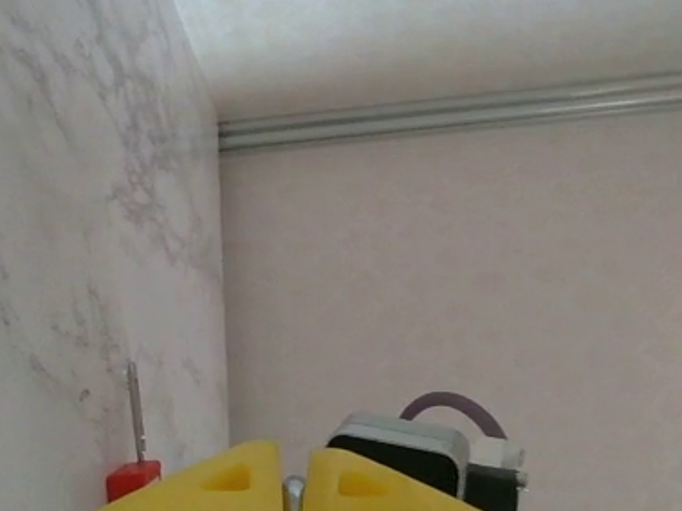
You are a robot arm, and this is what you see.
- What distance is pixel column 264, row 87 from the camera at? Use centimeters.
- about 83.0 cm
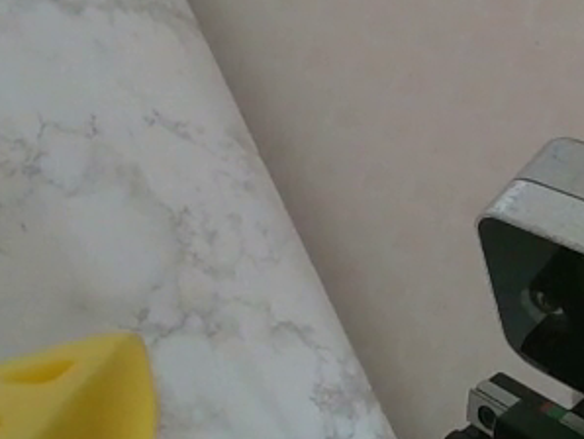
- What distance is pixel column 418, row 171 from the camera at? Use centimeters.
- about 73.5 cm
